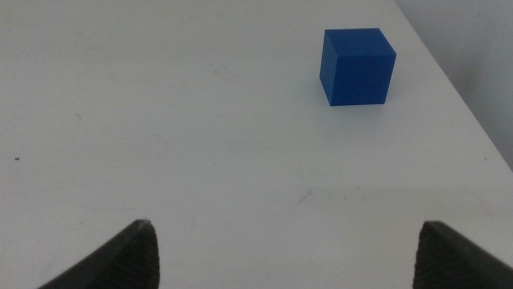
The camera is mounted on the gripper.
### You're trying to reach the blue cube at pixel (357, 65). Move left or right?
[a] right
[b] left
[a]

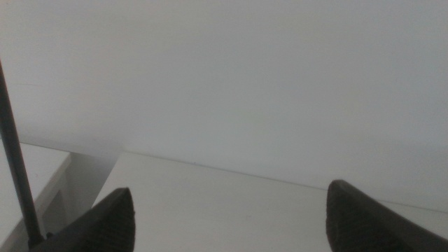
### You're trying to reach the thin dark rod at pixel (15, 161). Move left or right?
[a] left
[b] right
[a]

